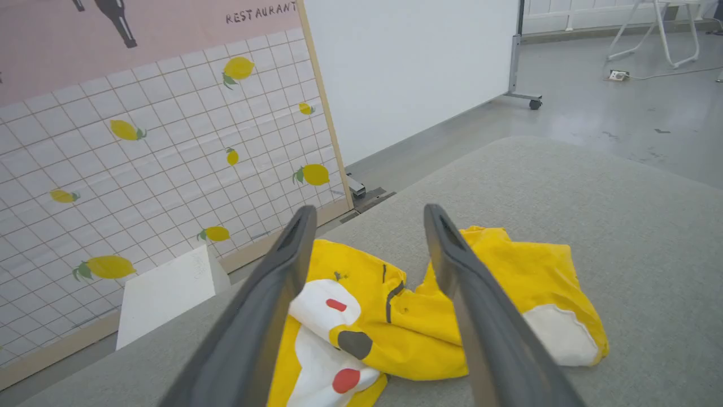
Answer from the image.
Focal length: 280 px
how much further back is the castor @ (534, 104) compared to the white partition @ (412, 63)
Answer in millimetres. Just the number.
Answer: 375
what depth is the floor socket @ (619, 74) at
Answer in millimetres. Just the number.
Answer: 1681
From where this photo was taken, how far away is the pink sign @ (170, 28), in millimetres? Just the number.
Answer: 558
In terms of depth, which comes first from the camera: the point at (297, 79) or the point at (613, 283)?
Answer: point at (613, 283)
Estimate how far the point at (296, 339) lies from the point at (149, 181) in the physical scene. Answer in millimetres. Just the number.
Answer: 625
